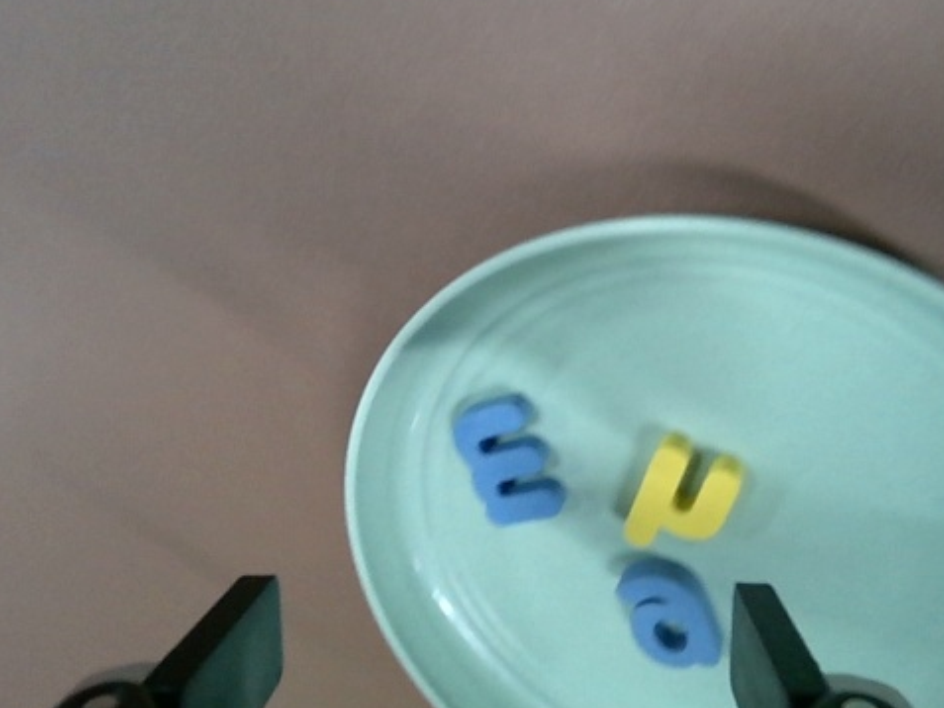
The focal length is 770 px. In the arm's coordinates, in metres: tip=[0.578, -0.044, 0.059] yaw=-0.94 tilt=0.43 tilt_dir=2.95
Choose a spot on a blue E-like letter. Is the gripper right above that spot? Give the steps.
Blue E-like letter: at (507, 459)
Going straight down, the gripper lands at: (587, 474)
Gap right in the image ≈ -0.022 m
Gap up in the image ≈ 0.006 m
Image right, in the arm's axes = (cos(yaw), sin(yaw)) = (cos(-0.94), sin(-0.94)) = (0.590, -0.808)
Image up, in the arm's axes = (-sin(yaw), cos(yaw)) = (0.808, 0.590)
Move = gap right · image right + gap up · image up = -0.022 · (0.590, -0.808) + 0.006 · (0.808, 0.590) = (-0.008, 0.021) m
Target = tip + move = (0.578, -0.044) + (-0.008, 0.021) = (0.570, -0.023) m
Length of the move = √((-0.008)² + 0.021²) = 0.022 m
Lined up (within 0.02 m)? 0.022 ≥ 0.02, so no
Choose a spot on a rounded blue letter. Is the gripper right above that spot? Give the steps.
Rounded blue letter: at (671, 610)
Going straight down, the gripper lands at: (587, 474)
Gap right in the image ≈ 0.027 m
Gap up in the image ≈ -0.034 m
Image right, in the arm's axes = (cos(yaw), sin(yaw)) = (cos(-0.94), sin(-0.94)) = (0.590, -0.808)
Image up, in the arm's axes = (-sin(yaw), cos(yaw)) = (0.808, 0.590)
Move = gap right · image right + gap up · image up = 0.027 · (0.590, -0.808) + (-0.034) · (0.808, 0.590) = (-0.012, -0.042) m
Target = tip + move = (0.578, -0.044) + (-0.012, -0.042) = (0.566, -0.086) m
Length of the move = √((-0.012)² + (-0.042)²) = 0.044 m
Lined up (within 0.02 m)? 0.044 ≥ 0.02, so no
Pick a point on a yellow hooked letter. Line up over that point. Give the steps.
Yellow hooked letter: at (660, 491)
Going straight down, the gripper lands at: (587, 474)
Gap right in the image ≈ 0.023 m
Gap up in the image ≈ 0.006 m, after correcting for the viewing angle (in raw pixels, the point is below the landing spot)
Image right, in the arm's axes = (cos(yaw), sin(yaw)) = (cos(-0.94), sin(-0.94)) = (0.590, -0.808)
Image up, in the arm's axes = (-sin(yaw), cos(yaw)) = (0.808, 0.590)
Move = gap right · image right + gap up · image up = 0.023 · (0.590, -0.808) + 0.006 · (0.808, 0.590) = (0.018, -0.015) m
Target = tip + move = (0.578, -0.044) + (0.018, -0.015) = (0.596, -0.059) m
Length of the move = √(0.018² + (-0.015)²) = 0.023 m
Lined up to begin with (within 0.02 m)? 0.023 ≥ 0.02, so no
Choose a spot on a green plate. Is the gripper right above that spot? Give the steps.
Green plate: at (909, 360)
Going straight down, the gripper lands at: (587, 474)
Gap right in the image ≈ 0.077 m
Gap up in the image ≈ 0.046 m
Image right, in the arm's axes = (cos(yaw), sin(yaw)) = (cos(-0.94), sin(-0.94)) = (0.590, -0.808)
Image up, in the arm's axes = (-sin(yaw), cos(yaw)) = (0.808, 0.590)
Move = gap right · image right + gap up · image up = 0.077 · (0.590, -0.808) + 0.046 · (0.808, 0.590) = (0.083, -0.035) m
Target = tip + move = (0.578, -0.044) + (0.083, -0.035) = (0.661, -0.079) m
Length of the move = √(0.083² + (-0.035)²) = 0.090 m
Lined up (within 0.02 m)? 0.090 ≥ 0.02, so no
